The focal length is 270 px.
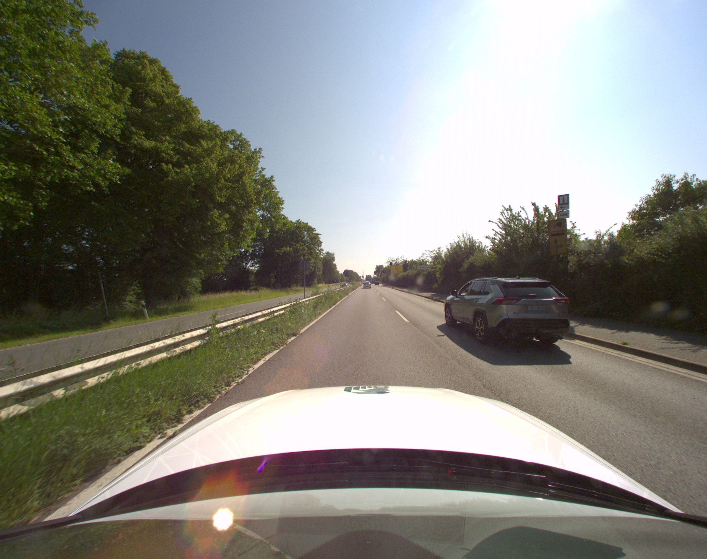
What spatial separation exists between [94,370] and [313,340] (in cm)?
473

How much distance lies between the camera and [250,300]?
2994 cm

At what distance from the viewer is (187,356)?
3905 millimetres

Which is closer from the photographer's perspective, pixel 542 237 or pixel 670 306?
pixel 670 306

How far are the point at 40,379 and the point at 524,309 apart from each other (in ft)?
22.1

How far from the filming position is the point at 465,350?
6054 mm

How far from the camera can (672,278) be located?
23.2 ft

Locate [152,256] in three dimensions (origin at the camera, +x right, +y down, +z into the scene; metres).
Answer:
(-14.20, -1.56, 20.02)

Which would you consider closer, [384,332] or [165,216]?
[384,332]

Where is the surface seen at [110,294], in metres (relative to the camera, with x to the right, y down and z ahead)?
(-23.63, 1.49, 27.68)

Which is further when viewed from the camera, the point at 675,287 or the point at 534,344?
the point at 675,287

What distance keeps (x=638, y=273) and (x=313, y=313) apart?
37.5 ft

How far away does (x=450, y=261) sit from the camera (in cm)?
2679

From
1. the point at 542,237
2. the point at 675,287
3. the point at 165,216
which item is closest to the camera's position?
the point at 675,287

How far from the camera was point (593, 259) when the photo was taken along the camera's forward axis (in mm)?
9733

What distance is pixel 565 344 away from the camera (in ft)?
17.8

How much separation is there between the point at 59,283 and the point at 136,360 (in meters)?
29.7

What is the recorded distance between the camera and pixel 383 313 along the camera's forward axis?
13179mm

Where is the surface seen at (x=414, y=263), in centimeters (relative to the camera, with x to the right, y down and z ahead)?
(1508, -386, 6707)

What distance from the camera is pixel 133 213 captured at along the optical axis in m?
17.1

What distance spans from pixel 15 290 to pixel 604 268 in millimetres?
35344

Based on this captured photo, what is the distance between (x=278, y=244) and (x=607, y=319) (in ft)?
172

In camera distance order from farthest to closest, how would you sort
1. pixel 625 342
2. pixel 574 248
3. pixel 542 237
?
pixel 542 237 → pixel 574 248 → pixel 625 342
